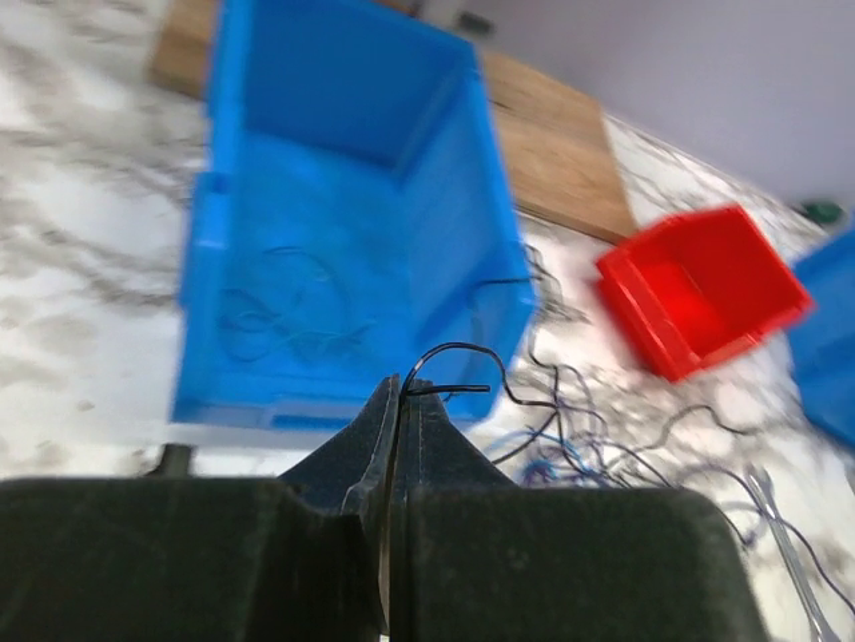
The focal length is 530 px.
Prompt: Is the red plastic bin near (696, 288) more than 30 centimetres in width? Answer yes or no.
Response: no

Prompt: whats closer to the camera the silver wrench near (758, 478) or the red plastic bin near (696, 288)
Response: the silver wrench

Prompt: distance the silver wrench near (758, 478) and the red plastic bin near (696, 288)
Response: 19.4 centimetres

